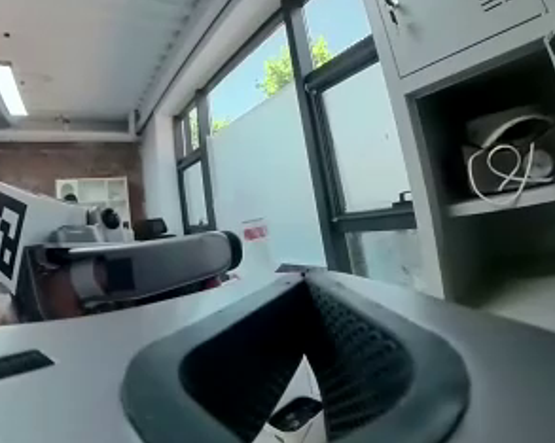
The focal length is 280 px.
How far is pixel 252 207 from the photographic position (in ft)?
7.654

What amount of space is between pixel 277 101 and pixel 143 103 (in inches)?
104.69

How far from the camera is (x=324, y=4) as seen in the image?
138.9 cm

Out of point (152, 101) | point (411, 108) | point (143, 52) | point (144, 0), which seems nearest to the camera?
point (411, 108)

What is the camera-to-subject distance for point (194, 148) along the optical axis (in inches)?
129.50

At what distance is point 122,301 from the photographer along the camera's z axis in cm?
17.5

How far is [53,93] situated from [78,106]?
489mm

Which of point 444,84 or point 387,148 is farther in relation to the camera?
point 387,148

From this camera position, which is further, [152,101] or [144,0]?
[152,101]

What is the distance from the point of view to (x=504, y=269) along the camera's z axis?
1.935ft

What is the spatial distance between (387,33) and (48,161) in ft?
15.106

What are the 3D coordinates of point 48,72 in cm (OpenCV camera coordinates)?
(-252.9, -138.1, 238.2)

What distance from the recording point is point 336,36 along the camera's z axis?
1.380 meters

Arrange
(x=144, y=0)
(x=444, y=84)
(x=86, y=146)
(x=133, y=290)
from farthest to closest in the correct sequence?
(x=86, y=146) → (x=144, y=0) → (x=444, y=84) → (x=133, y=290)

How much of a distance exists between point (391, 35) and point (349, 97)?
3.365 feet

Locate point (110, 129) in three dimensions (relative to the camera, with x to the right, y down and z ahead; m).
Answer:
(-2.489, -1.207, 3.809)

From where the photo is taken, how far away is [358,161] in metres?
1.424

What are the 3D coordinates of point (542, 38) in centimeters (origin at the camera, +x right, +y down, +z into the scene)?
(35.3, -21.3, 23.1)

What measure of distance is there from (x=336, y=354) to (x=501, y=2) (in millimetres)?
474

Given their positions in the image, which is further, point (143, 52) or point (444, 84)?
point (143, 52)

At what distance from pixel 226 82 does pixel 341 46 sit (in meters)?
1.488

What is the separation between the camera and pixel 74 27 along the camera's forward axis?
1.809m

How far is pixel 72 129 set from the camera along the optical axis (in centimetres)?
352.5
